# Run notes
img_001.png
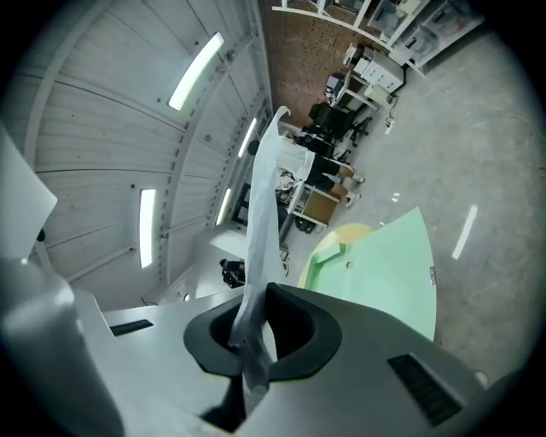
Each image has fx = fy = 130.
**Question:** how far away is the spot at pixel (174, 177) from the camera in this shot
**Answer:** 1.85 m

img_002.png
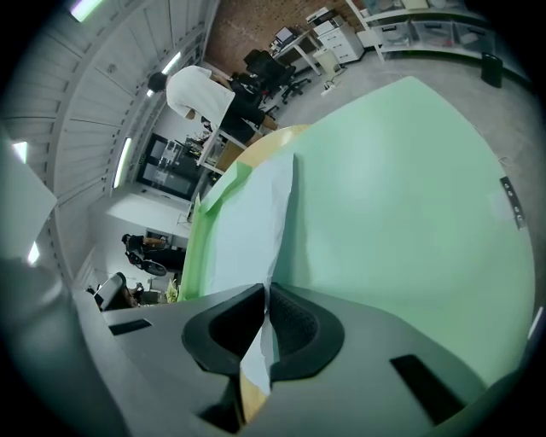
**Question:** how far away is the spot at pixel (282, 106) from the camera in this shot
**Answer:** 1.99 m

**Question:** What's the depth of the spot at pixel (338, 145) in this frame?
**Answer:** 0.11 m

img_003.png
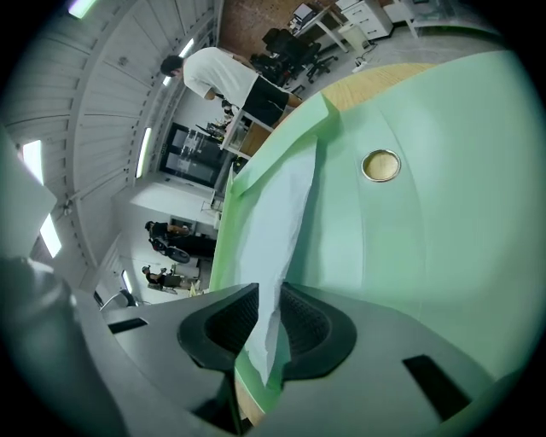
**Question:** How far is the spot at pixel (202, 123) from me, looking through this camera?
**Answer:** 3.48 m

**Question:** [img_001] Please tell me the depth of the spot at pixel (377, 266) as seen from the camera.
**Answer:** 0.28 m

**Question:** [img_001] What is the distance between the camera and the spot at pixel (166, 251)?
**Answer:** 2.21 m

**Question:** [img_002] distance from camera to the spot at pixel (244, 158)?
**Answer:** 0.29 m

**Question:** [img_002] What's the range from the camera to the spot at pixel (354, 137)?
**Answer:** 0.10 m

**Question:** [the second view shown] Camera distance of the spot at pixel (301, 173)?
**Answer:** 0.14 m

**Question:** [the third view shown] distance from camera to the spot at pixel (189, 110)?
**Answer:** 3.07 m

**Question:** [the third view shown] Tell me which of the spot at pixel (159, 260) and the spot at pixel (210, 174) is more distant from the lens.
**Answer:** The spot at pixel (210, 174)

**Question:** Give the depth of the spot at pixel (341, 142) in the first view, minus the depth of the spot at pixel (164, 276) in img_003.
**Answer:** 0.52 m

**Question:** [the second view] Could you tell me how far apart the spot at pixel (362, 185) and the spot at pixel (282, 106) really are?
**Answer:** 2.88 m

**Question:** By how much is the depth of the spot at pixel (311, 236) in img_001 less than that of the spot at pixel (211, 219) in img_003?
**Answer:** 0.42 m

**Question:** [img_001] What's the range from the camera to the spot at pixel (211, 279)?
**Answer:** 3.74 m

